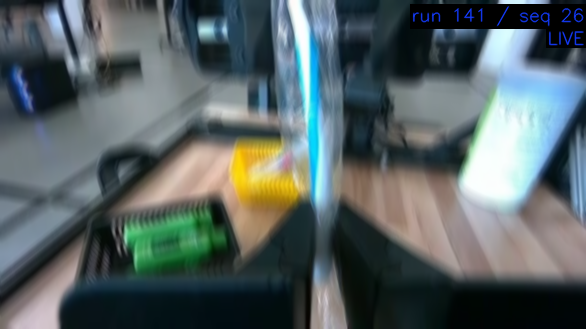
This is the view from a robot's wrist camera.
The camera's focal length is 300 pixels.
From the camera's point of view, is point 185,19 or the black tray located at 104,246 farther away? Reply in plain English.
The farther one is the black tray located at 104,246.
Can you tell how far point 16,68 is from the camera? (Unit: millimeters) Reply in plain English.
About 2569 mm.
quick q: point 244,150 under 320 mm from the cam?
No.
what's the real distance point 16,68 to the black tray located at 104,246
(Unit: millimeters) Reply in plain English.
About 3279 mm apart.
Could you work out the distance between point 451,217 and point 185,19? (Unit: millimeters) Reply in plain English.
roughly 457 mm
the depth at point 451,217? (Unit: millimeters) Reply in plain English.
Point 451,217 sits about 467 mm away.
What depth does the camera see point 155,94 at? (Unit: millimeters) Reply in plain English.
Point 155,94 sits about 3481 mm away.
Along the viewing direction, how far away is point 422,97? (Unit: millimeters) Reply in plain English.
The depth is 3803 mm.
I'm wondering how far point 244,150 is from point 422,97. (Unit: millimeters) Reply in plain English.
~3806 mm
